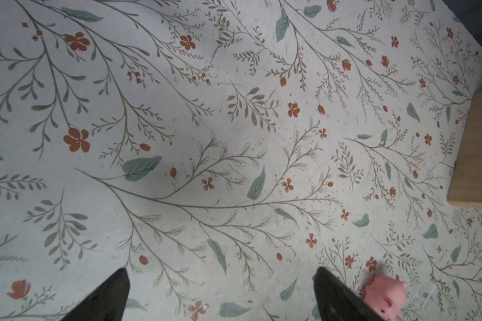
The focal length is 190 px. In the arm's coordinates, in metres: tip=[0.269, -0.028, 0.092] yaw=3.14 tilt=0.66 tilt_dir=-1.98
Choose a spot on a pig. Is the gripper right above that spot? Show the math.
Pig: at (384, 296)
Spot straight below the gripper: (193, 243)
Error right in the picture ~ 0.202 m
Error up in the picture ~ -0.063 m
Picture right, in the arm's axes = (cos(yaw), sin(yaw)) = (cos(3.14), sin(3.14)) = (-1.000, 0.002)
Picture up, in the arm's axes = (-sin(yaw), cos(yaw)) = (-0.002, -1.000)
Move = error right * picture right + error up * picture up = 0.202 * (-1.000, 0.002) + (-0.063) * (-0.002, -1.000) = (-0.202, 0.063) m
New position = tip + move = (0.269, -0.028) + (-0.202, 0.063) = (0.067, 0.035) m
Distance to move = sqrt((-0.202)**2 + 0.063**2) = 0.212 m
Lined up (within 0.02 m)? 0.212 >= 0.02, so no
